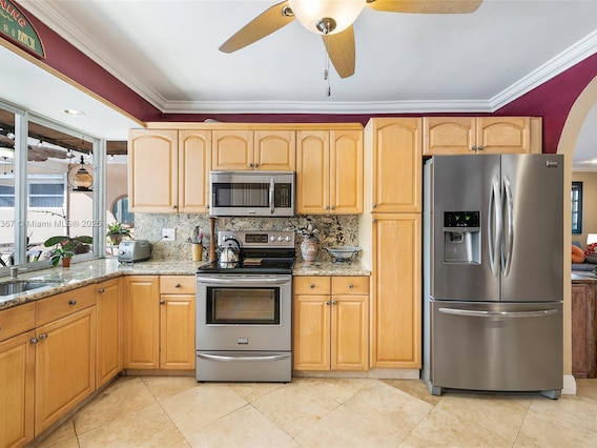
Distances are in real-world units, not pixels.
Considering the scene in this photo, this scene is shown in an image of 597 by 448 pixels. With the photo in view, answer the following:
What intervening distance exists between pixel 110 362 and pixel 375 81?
10.6 feet

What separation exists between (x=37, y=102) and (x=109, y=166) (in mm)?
1293

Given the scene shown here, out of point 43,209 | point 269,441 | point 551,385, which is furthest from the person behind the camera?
point 43,209

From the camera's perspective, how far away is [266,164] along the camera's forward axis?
2.74 m

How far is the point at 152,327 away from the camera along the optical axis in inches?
95.2

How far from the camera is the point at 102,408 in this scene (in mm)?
2046

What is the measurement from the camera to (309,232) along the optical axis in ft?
9.49

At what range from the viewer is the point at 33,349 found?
1645 millimetres

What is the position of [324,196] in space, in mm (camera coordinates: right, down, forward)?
(246, -267, 2737)

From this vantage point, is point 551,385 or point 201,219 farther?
point 201,219

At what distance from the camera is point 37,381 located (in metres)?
1.67

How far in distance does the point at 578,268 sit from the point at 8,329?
25.9ft

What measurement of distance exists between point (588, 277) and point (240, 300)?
309cm

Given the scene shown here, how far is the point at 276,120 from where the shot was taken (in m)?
3.10

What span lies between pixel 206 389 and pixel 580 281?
3312 millimetres

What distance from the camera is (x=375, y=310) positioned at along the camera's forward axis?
94.1 inches

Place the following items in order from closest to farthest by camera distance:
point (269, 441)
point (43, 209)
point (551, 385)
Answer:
point (269, 441), point (551, 385), point (43, 209)

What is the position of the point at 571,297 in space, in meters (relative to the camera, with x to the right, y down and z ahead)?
(2.26, 0.60, 2.34)

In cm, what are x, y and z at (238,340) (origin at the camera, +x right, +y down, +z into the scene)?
(-49, 95, 236)

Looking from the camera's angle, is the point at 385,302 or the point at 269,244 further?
the point at 269,244

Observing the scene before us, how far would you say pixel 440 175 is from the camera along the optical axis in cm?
217

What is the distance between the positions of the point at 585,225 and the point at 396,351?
761 cm

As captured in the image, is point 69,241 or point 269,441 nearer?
point 269,441
